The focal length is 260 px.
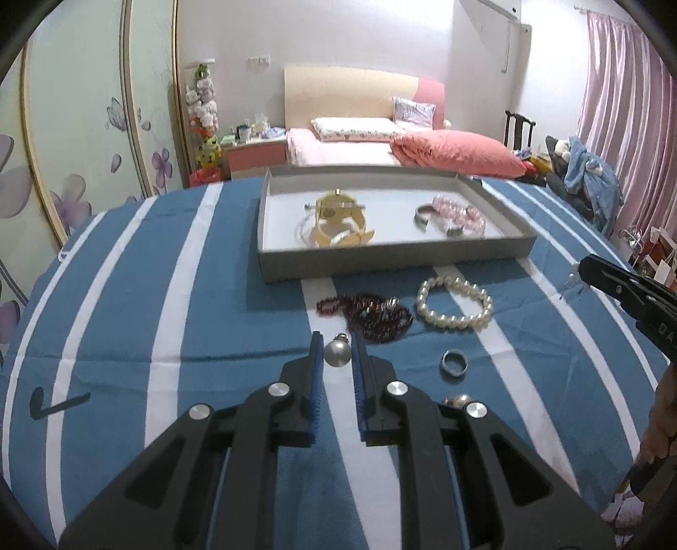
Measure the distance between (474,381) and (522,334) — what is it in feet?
0.259

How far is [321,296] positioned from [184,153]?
2.233 meters

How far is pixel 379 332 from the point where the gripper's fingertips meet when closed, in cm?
6.7

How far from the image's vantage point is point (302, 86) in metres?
1.662

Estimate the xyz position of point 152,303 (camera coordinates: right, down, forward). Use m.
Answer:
(-0.174, 0.026, 0.199)

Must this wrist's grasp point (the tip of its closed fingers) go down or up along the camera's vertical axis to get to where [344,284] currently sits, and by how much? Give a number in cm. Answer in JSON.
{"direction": "up", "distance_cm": 2.7}

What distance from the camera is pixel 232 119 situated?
1.737m

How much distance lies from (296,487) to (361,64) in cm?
247.0

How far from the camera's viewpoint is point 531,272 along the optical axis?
0.257 metres

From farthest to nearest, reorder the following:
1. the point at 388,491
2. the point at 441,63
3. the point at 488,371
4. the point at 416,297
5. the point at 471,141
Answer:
the point at 441,63 > the point at 471,141 > the point at 416,297 > the point at 488,371 > the point at 388,491

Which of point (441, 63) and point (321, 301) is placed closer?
point (321, 301)

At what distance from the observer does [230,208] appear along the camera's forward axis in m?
0.328

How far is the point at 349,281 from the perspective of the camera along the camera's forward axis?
9.17 inches

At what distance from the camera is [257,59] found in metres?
1.448

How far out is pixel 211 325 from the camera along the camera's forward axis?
7.42 inches

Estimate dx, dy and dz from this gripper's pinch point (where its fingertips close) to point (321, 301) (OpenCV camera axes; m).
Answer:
(-0.013, -0.015, 0.080)

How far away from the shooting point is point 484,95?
197.4 cm

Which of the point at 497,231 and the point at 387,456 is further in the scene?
the point at 497,231

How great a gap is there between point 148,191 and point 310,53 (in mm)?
1619

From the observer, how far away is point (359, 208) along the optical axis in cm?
27.5

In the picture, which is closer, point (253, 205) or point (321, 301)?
point (321, 301)

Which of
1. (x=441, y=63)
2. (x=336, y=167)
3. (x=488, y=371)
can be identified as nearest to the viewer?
(x=488, y=371)

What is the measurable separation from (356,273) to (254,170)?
6.096 feet

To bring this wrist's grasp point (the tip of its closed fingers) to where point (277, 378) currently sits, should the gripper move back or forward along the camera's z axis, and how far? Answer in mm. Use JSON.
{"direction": "forward", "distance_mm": 31}

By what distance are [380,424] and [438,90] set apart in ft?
8.825

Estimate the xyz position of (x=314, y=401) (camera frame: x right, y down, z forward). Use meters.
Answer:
(-0.007, 0.038, 0.072)

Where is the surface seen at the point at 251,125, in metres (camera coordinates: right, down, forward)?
(-0.699, -1.216, 1.771)
